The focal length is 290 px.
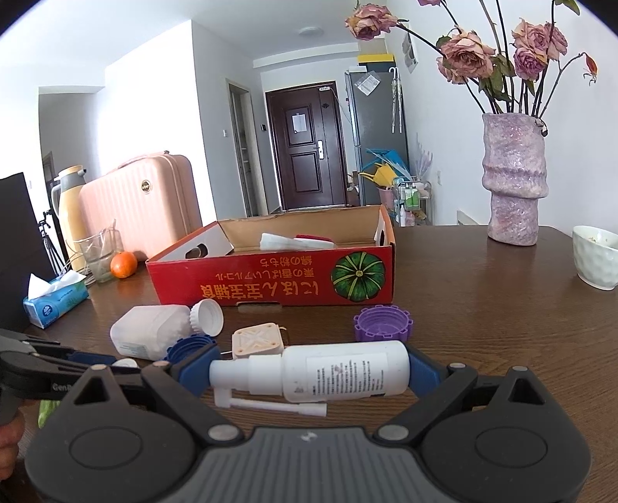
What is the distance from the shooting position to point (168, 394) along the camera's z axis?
0.065 metres

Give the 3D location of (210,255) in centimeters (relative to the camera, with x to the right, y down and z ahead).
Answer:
(-17.9, 0.6, 50.6)

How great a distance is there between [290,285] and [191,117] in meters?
2.849

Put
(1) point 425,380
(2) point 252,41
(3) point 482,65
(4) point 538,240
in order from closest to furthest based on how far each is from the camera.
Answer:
(1) point 425,380 → (3) point 482,65 → (4) point 538,240 → (2) point 252,41

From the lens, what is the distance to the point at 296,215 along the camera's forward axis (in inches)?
20.89

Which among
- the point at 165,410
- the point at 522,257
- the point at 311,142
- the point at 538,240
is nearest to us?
the point at 165,410

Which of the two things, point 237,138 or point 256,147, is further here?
point 256,147

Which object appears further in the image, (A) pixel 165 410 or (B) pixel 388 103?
(B) pixel 388 103

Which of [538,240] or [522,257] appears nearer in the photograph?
[522,257]

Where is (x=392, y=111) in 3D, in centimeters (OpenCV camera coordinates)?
(84.5, -145.9, 264.9)

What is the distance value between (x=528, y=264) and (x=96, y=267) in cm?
85.1

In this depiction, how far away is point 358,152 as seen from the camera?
289.8 cm

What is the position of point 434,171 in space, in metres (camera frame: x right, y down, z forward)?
(0.850, -0.561, 1.788)

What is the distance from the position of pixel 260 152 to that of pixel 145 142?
1.843 m

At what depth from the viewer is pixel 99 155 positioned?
2794 mm

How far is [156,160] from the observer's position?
1.733 feet

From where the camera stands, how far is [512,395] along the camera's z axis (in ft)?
0.205

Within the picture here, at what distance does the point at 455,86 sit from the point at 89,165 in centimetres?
397.8

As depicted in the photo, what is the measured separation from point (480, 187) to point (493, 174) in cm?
74.1

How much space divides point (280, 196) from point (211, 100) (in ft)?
7.776

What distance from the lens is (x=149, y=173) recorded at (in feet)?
1.719

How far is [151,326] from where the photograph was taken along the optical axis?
25.8 centimetres

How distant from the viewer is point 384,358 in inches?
4.55
